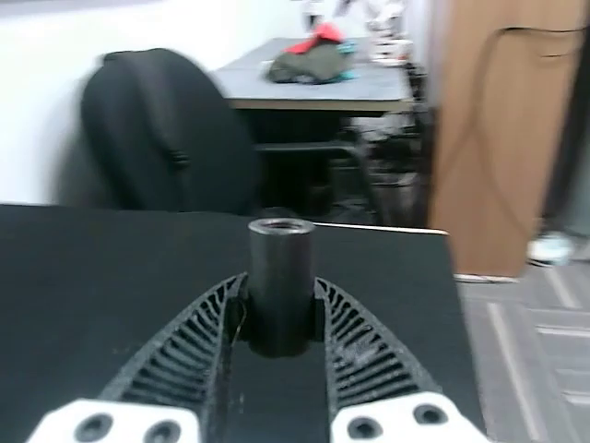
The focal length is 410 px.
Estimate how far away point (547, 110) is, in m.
1.160
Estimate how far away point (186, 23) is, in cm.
108.2
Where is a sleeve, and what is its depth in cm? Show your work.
Position in the image: (281, 249)
Opposite edges: (246, 287), (314, 288)
Apparent span = sqrt((314 - 246)^2 + (288 - 287)^2) = 68 px
Physical span ≈ 2.0 cm
Depth = focal length * physical span / apparent span = 410 * 2.0 / 68 = 12.1 cm
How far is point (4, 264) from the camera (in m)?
0.469
